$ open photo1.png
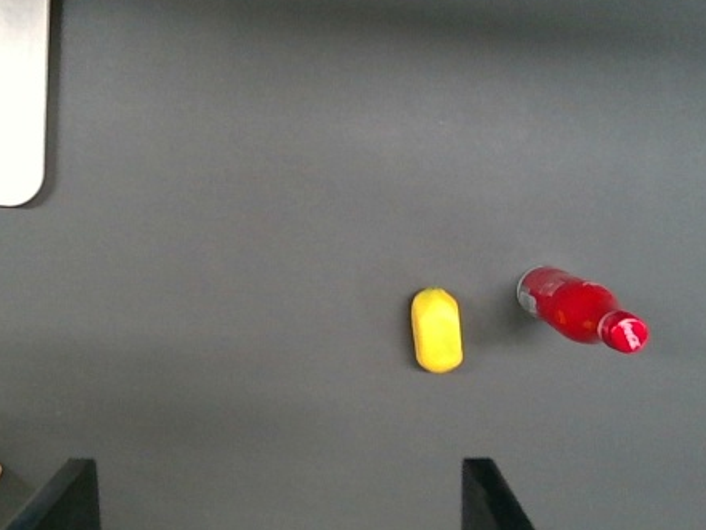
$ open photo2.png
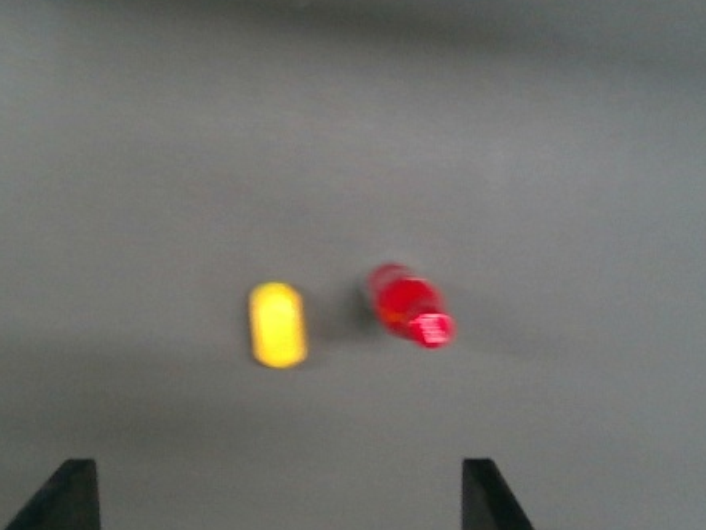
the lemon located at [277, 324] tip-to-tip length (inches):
3.2
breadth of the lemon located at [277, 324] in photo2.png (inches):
2.0
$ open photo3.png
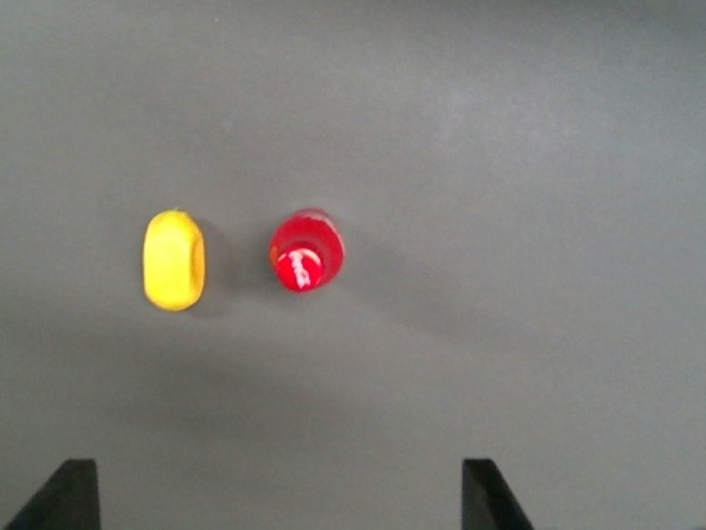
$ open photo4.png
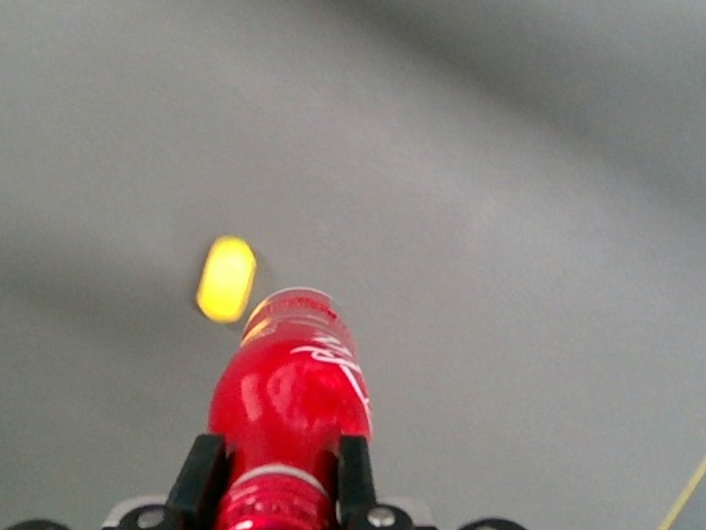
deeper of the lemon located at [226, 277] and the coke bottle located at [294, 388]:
lemon
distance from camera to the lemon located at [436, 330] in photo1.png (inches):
22.3
